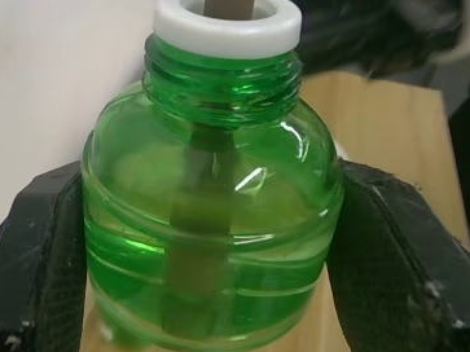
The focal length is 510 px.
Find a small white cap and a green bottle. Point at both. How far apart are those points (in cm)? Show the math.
Small white cap: pixel (267, 35), depth ≈ 6.8 cm
Green bottle: pixel (211, 171), depth ≈ 7.3 cm
Difference across the image ≈ 2.0 cm
Depth difference = 7.3 - 6.8 = 0.5 cm
Distance = sqrt(difference across the image^2 + depth difference^2) = sqrt(2.0^2 + 0.5^2) = 2.1 cm
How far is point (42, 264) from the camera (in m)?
0.06
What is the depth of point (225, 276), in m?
0.08
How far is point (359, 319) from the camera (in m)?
0.08
